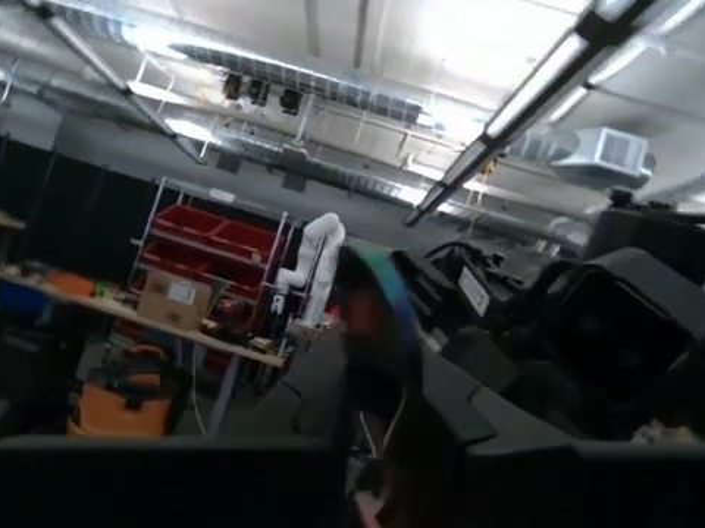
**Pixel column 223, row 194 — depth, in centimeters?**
Roughly 470.9 cm from the viewpoint.

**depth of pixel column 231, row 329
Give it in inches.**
Maybe 108.0 in.

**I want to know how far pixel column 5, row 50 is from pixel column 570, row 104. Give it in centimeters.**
They're about 483.3 cm apart.

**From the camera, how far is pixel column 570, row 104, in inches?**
Looks like 140.4 in.

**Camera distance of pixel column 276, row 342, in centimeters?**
It's about 270.0 cm away.

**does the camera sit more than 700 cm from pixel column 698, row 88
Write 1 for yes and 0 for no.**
0

